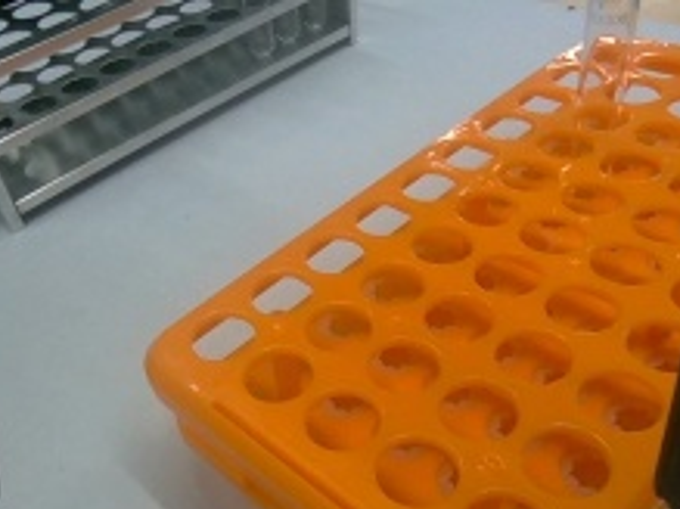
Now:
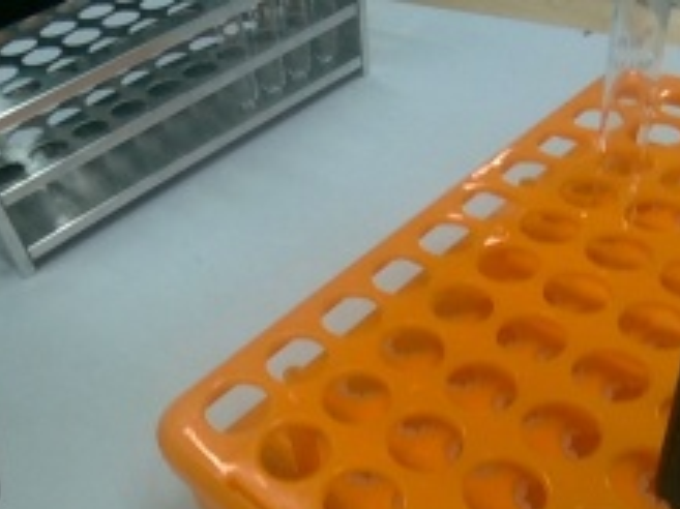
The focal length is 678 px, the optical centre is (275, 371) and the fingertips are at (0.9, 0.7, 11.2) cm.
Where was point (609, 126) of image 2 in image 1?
[587, 86]
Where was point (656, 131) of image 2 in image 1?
[633, 91]
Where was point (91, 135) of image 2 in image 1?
[81, 91]
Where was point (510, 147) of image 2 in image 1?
[493, 105]
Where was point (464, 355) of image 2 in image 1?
[443, 290]
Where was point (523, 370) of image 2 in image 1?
[498, 304]
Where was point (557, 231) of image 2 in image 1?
[535, 180]
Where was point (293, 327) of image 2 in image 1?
[280, 265]
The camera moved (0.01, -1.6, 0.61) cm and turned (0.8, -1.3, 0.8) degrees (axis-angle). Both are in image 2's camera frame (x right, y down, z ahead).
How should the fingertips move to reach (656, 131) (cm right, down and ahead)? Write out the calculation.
In image 1: (633, 91)
Lens distortion: small
Corrected for the turn = (633, 91) rotated by (-0.8, 1.3, -0.8) degrees = (647, 94)
Disparity in y = 94 - 131 = -37 px
Pixels from centre = 94 - 371 = -277 px
Depth = (focal length * move down - pixels from centre * move ahead) / disparity = (678 * (-1.6) - (-277) * 0.61) / (-37) = (-1084.8 - (-168.97)) / (-37) = -915.83 / (-37) = 24.8 cm
Right of the camera: about 14.1 cm
Down from the camera: about -8.9 cm
Offset = (right, down, depth) - fingertips = (14.1, -8.9, 24.8) - (0.9, 0.7, 11.2) = (13.2, -9.6, 13.6) cm
Is that point where the fingertips would close? no
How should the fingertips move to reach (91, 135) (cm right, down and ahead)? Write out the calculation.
In image 1: (81, 91)
Lens distortion: small
Corrected for the turn = (81, 91) rotated by (-0.8, 1.3, -0.8) degrees = (95, 106)
Disparity in y = 106 - 135 = -29 px
Pixels from centre = 106 - 371 = -265 px
Depth = (focal length * move down - pixels from centre * move ahead) / disparity = (678 * (-1.6) - (-265) * 0.61) / (-29) = (-1084.8 - (-161.65)) / (-29) = -923.15 / (-29) = 31.8 cm
Right of the camera: about -8.6 cm
Down from the camera: about -11.2 cm
Offset = (right, down, depth) - fingertips = (-8.6, -11.2, 31.8) - (0.9, 0.7, 11.2) = (-9.5, -11.9, 20.6) cm
Is that point where the fingertips would close? no
